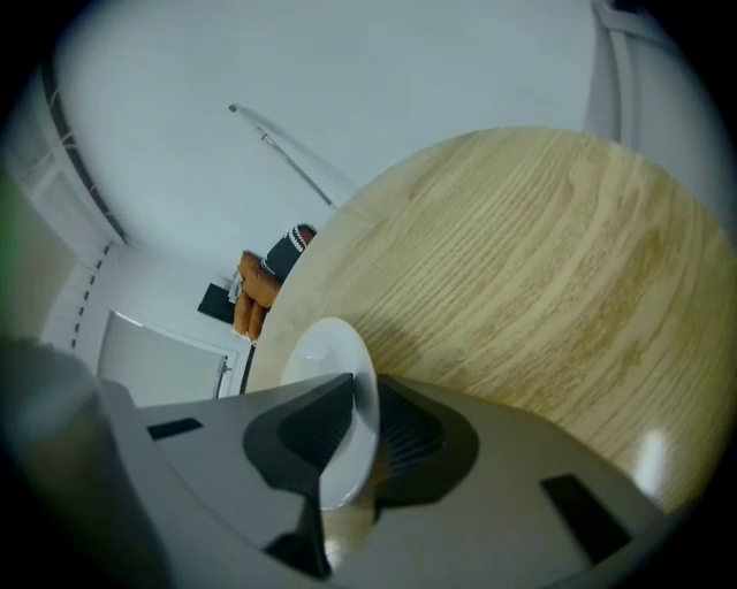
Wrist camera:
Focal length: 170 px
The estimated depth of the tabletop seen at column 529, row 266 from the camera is 2.8 inches.
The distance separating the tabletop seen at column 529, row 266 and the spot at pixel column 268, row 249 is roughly 54.0 inches.
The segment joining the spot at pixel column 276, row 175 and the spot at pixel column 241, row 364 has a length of 122.4 inches.
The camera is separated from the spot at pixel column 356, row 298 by 6.4 inches.
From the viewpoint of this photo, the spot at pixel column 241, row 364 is 97.2 inches away.
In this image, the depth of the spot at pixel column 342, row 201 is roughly 27.4 inches.
